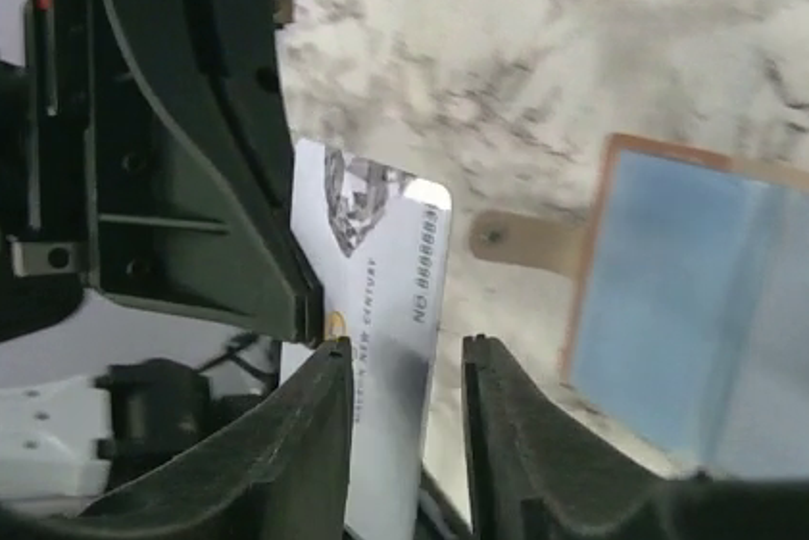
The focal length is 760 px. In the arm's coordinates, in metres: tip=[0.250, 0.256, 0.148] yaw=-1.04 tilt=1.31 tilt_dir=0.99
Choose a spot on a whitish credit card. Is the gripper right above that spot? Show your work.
Whitish credit card: pixel (369, 221)
Spot straight below the gripper: (412, 354)
Error right in the picture ~ -0.006 m
Error up in the picture ~ 0.027 m
Picture right, in the arm's axes = (cos(yaw), sin(yaw)) = (cos(-1.04), sin(-1.04)) = (0.506, -0.862)
Picture up, in the arm's axes = (-sin(yaw), cos(yaw)) = (0.862, 0.506)
Move = error right * picture right + error up * picture up = -0.006 * (0.506, -0.862) + 0.027 * (0.862, 0.506) = (0.020, 0.019) m
Target = tip + move = (0.250, 0.256) + (0.020, 0.019) = (0.270, 0.275) m
Length of the move = sqrt(0.020**2 + 0.019**2) = 0.028 m
Lined up (within 0.02 m)? 0.028 >= 0.02, so no
